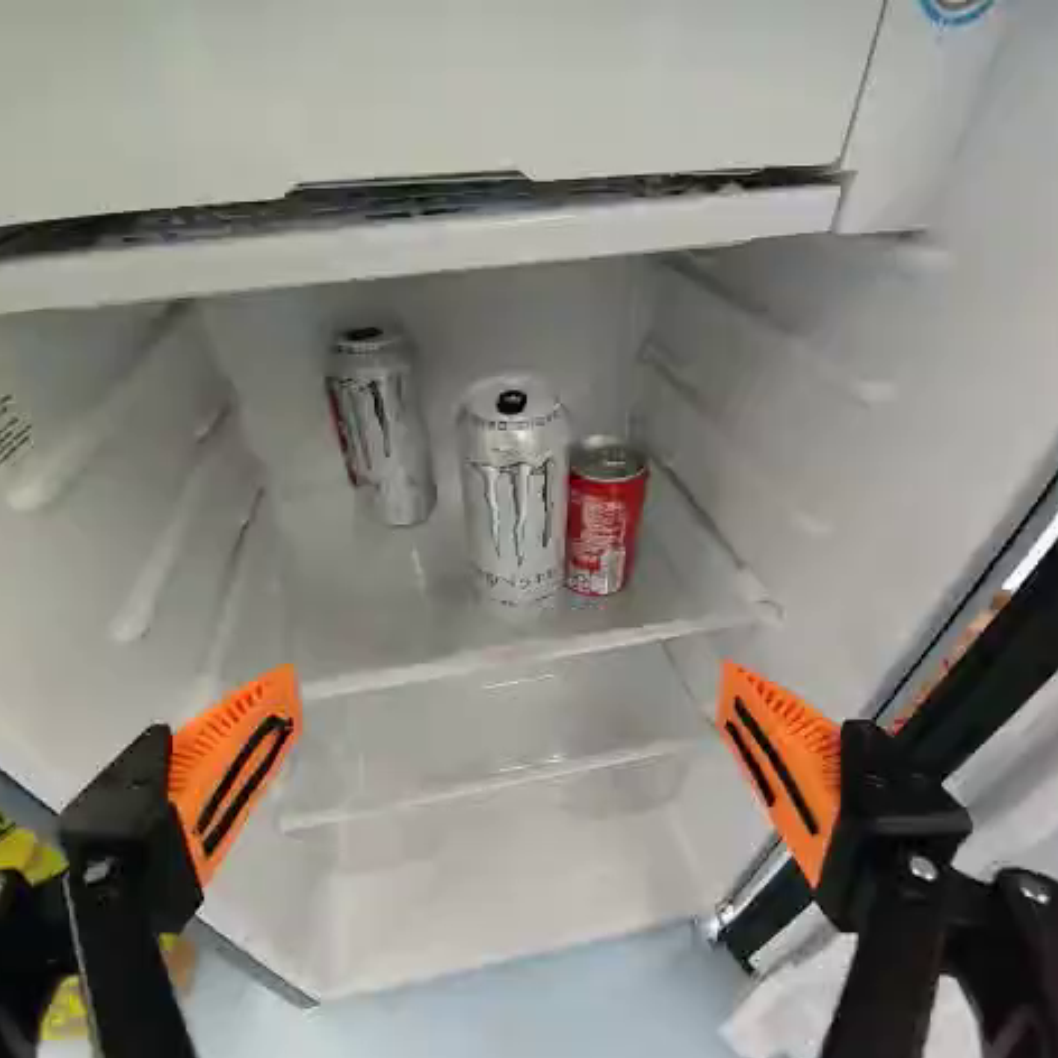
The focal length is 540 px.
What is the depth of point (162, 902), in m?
0.113
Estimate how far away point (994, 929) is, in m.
0.098
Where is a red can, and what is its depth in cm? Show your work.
Position in the image: (606, 521)
Edge pixels: (593, 597), (613, 437)
Size in pixels = √((613 - 593)² + (597 - 437)²) = 161 px
Physical size ≈ 11.2 cm
Distance = focal length × physical size / size in pixels = 540 × 11.2 / 161 = 37.6 cm
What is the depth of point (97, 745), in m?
0.242
